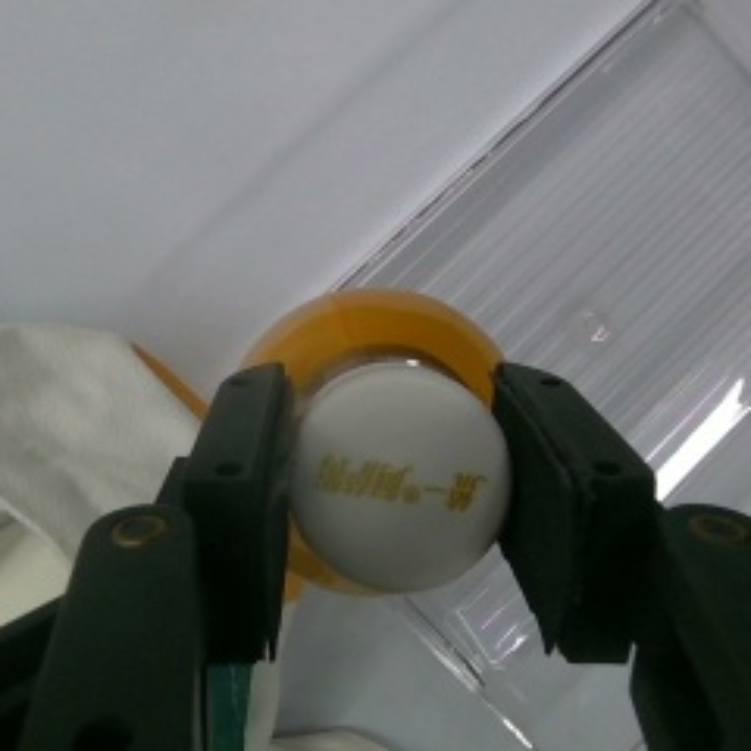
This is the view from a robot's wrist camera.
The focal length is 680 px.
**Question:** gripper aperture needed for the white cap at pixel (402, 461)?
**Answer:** approx. 0.029 m

